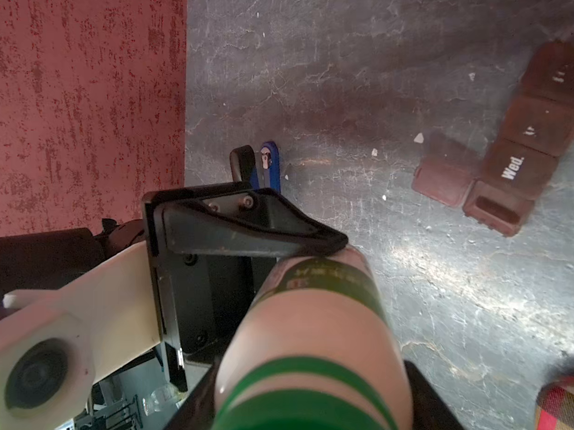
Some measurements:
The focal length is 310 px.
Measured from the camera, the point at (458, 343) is 26.6 centimetres away.
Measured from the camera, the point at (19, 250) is 18.0 centimetres away.
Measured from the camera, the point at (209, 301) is 16.8 centimetres away.
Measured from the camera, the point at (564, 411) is 18.9 centimetres away.
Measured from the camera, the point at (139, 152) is 67.4 centimetres away.
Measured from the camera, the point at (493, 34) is 21.4 centimetres away.
